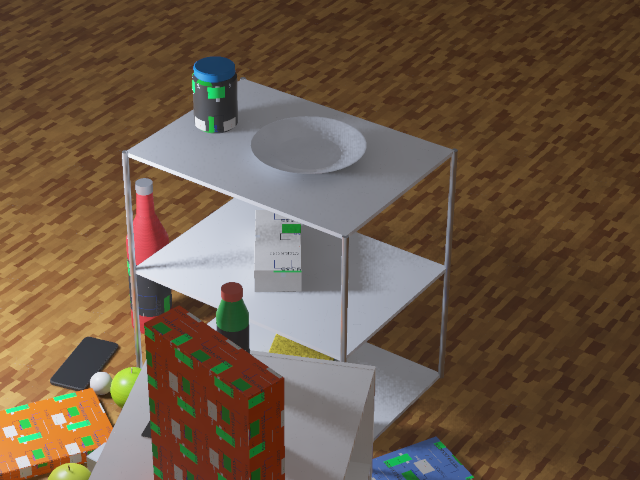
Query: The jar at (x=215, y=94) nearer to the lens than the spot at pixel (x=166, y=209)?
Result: Yes
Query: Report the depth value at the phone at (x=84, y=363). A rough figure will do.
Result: About 9 ft.
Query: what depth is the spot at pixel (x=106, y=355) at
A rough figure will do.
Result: Around 10 ft.
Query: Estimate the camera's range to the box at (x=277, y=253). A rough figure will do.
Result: That's 9 ft.
